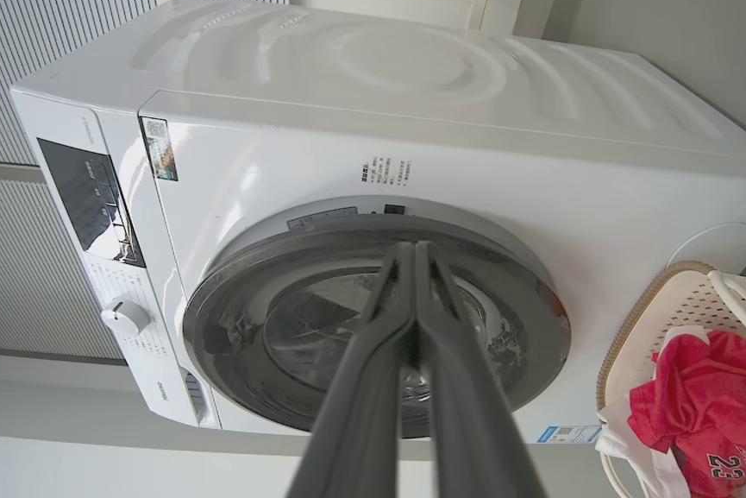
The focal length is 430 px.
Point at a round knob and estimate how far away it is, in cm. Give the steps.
Location: (123, 315)
Endpoints: (107, 305), (142, 329)
Size in pixels = sqrt((142 - 107)**2 + (329 - 305)**2) = 42 px
True size ~ 5.0 cm
Depth = focal length * true size / size in pixels = 430 * 5.0 / 42 = 51.2 cm
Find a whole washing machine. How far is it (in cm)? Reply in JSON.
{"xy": [269, 138], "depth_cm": 39.0}
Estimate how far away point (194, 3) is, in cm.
63.9
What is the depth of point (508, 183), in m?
0.417
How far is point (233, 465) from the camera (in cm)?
173.4
